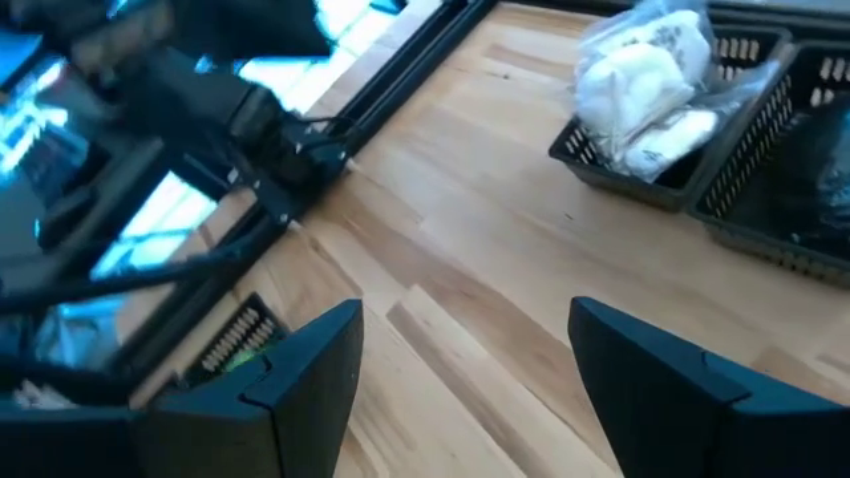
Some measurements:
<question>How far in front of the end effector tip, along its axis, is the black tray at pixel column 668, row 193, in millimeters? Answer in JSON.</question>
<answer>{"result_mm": 190}</answer>
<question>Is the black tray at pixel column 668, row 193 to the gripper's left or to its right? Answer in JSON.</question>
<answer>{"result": "right"}</answer>
